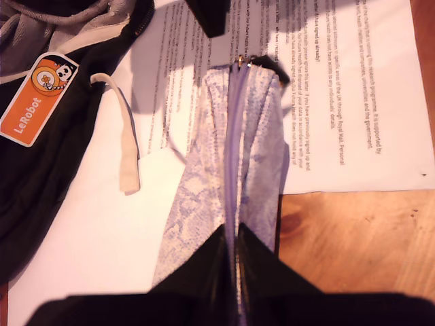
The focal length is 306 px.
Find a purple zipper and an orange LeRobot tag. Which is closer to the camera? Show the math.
Purple zipper: pixel (235, 136), depth ≈ 13.4 cm
Orange LeRobot tag: pixel (37, 98), depth ≈ 31.3 cm
Depths: 13.4 < 31.3
Answer: purple zipper
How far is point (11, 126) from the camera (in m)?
0.31
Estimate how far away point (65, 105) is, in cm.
28.0
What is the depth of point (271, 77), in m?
0.15
